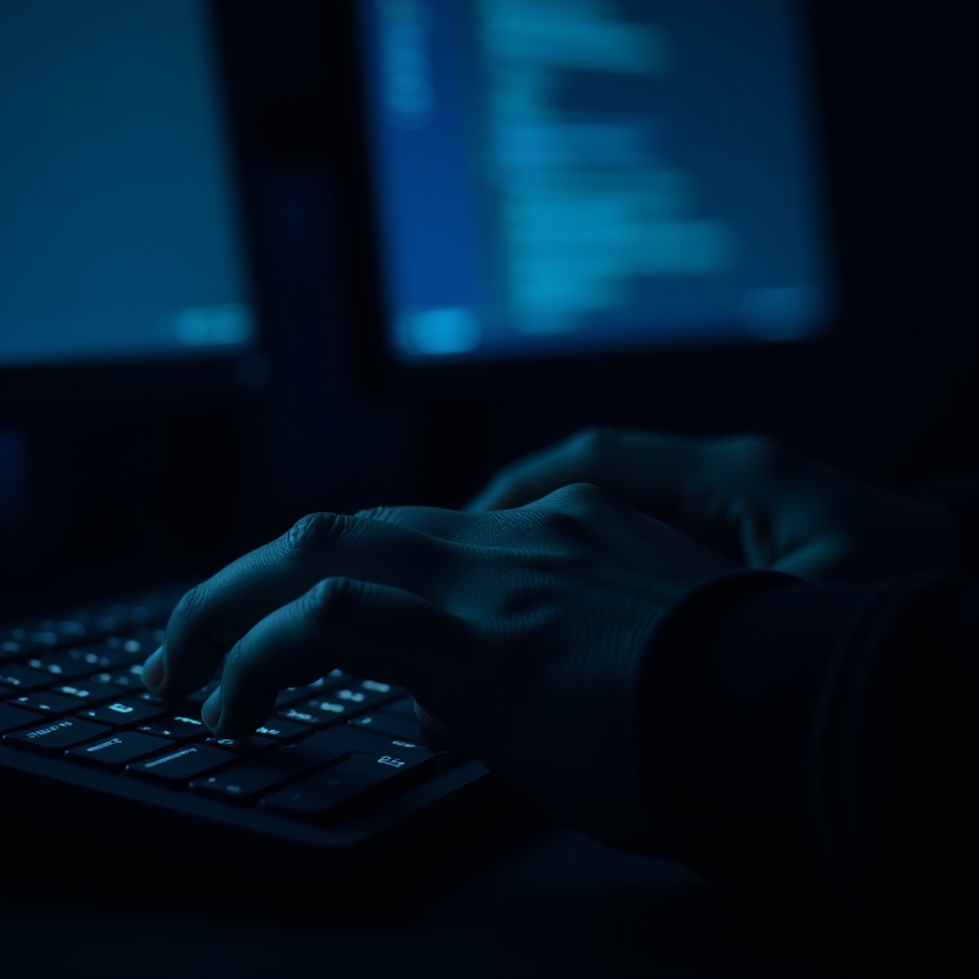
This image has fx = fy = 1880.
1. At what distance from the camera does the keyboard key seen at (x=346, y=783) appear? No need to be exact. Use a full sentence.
In this image, the depth of the keyboard key seen at (x=346, y=783) is roughly 0.35 metres.
